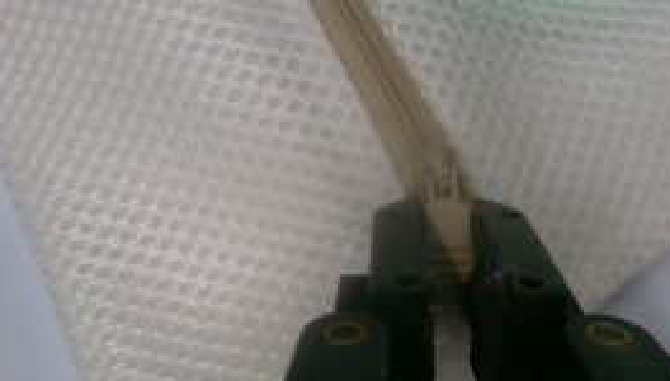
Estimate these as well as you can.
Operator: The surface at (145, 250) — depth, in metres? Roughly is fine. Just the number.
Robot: 0.10
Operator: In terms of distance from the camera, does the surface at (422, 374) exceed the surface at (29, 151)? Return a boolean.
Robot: false
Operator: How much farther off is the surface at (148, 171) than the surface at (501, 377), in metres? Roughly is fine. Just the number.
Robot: 0.03
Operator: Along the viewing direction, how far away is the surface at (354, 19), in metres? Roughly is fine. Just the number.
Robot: 0.12
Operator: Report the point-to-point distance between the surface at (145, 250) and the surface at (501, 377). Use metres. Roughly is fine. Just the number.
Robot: 0.06
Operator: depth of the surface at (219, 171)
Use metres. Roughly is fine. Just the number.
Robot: 0.10
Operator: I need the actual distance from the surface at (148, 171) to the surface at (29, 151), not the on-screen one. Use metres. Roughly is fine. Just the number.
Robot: 0.02
